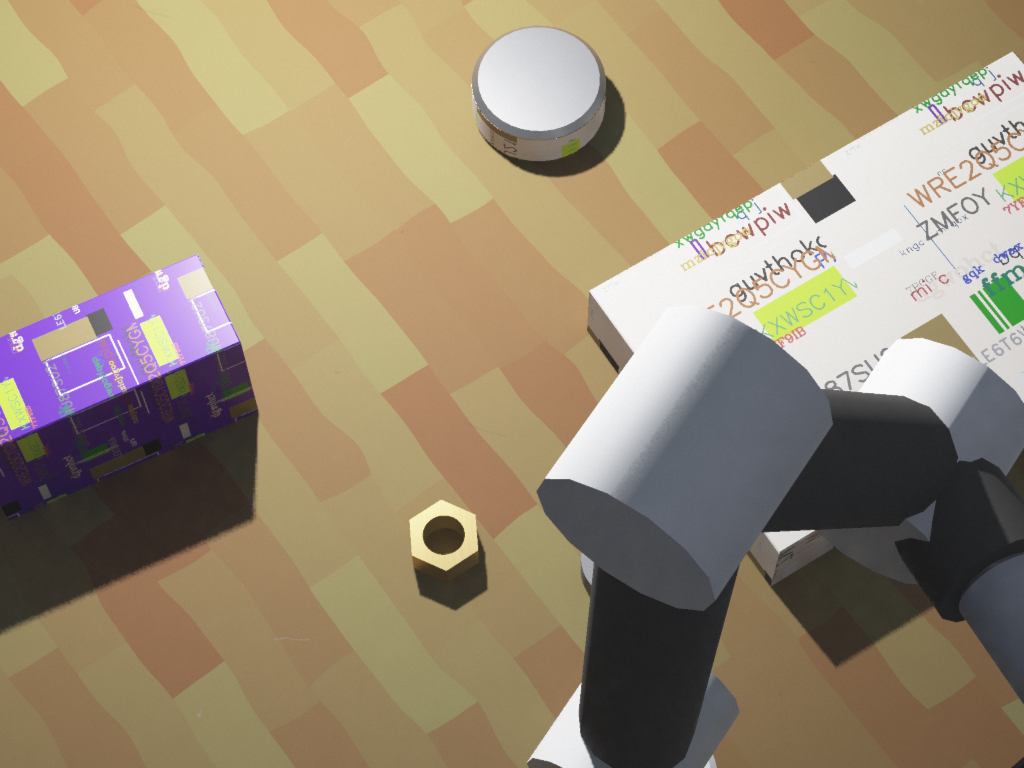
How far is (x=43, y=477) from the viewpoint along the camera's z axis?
1347mm

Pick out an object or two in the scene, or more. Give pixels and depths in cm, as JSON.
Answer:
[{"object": "can", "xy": [538, 93], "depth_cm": 145.7}]

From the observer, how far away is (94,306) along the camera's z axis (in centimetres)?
132.7

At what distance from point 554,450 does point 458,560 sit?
9.8 centimetres

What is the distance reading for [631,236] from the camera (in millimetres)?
1453

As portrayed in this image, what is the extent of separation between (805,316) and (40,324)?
444 millimetres

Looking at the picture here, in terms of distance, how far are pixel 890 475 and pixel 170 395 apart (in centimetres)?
51.7

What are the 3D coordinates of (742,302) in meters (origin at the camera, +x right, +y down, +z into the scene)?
(0.136, -0.048, 1.371)

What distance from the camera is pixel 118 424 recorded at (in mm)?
1333

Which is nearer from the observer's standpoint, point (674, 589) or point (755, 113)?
point (674, 589)

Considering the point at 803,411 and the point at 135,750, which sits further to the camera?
the point at 135,750

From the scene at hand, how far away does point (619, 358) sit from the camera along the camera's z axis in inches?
54.79

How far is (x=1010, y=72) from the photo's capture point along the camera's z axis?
143.8 centimetres

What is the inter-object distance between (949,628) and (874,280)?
209mm

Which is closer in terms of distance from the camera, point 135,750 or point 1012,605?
point 1012,605

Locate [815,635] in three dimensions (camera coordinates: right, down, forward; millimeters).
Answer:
(176, 145, 1341)

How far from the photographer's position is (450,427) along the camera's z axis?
139.8cm

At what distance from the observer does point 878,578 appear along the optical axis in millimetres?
1355
